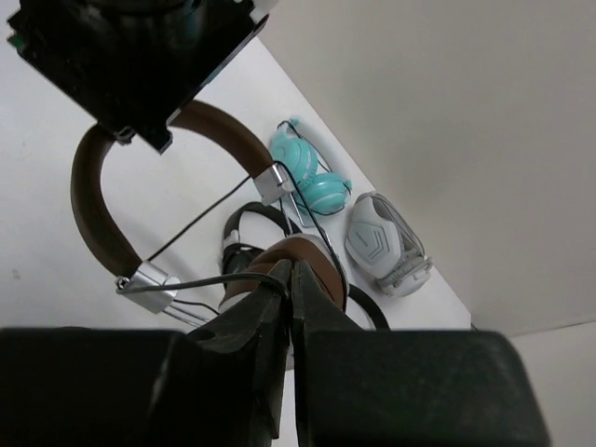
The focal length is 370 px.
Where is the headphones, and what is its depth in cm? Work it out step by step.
Location: (328, 190)
Endpoints: (280, 123), (343, 208)
Size in the image = √((343 − 280)² + (208 − 123)²) = 106 px
Physical size ≈ 17.8 cm
Depth = focal length × physical size ÷ size in the image = 370 × 17.8 ÷ 106 = 62.1 cm
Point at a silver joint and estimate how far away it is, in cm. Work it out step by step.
Location: (147, 275)
Endpoints: (136, 304), (158, 267)
Size in the image = √((158 − 136)² + (304 − 267)²) = 43 px
Physical size ≈ 2.4 cm
Depth = focal length × physical size ÷ size in the image = 370 × 2.4 ÷ 43 = 20.7 cm
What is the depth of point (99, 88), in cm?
16.0
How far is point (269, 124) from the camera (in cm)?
65.1
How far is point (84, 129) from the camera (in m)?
0.41
